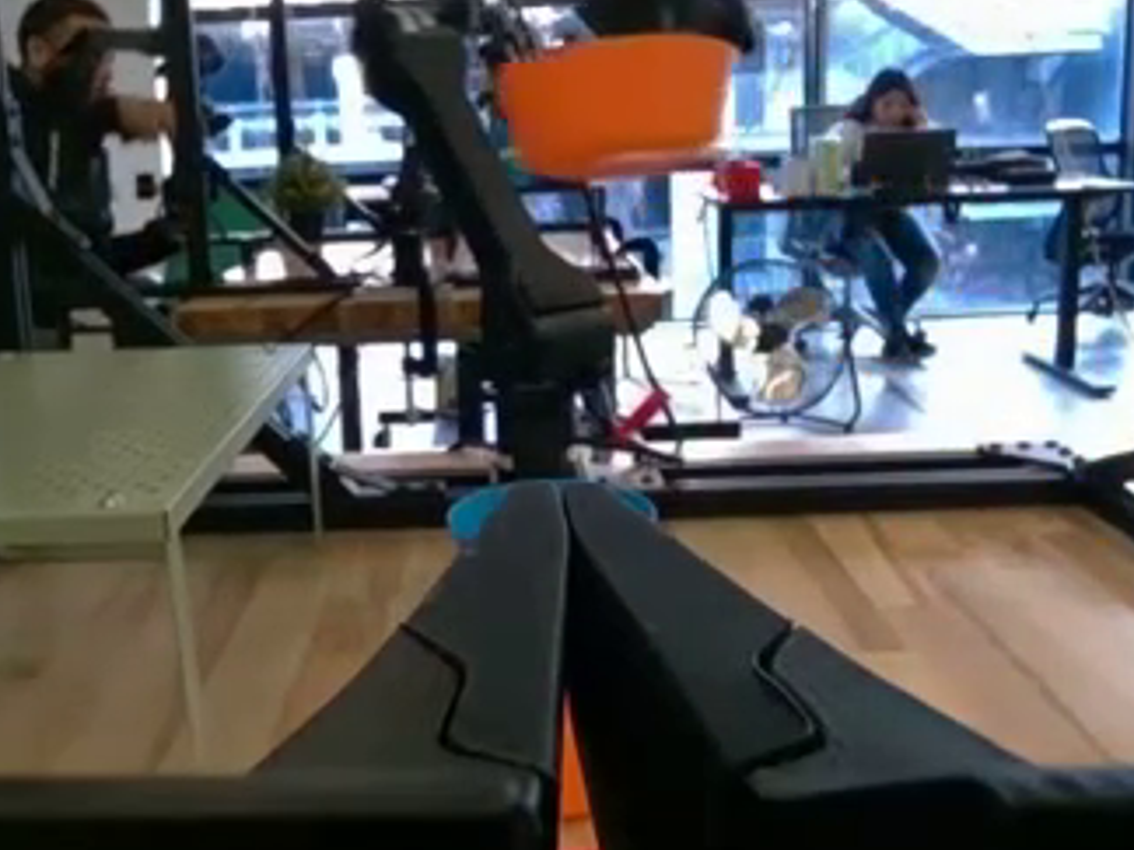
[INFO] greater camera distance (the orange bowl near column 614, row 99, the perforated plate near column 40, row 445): the orange bowl
